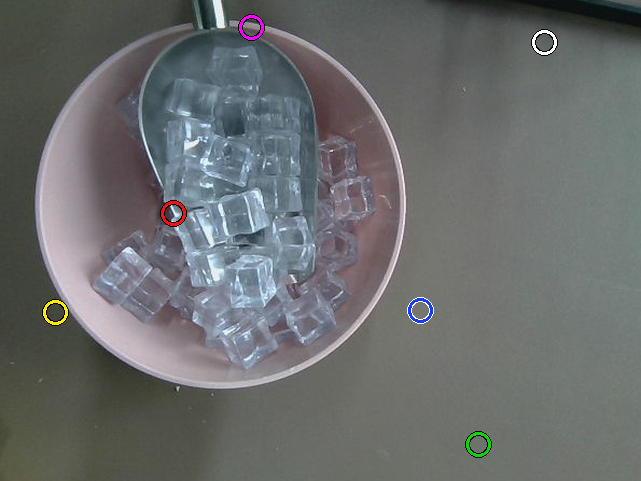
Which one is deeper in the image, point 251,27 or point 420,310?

Point 420,310

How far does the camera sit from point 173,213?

11.2 inches

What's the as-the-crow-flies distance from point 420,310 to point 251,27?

8.8 inches

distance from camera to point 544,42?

14.7 inches

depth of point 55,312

14.2 inches

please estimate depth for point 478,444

14.4 inches

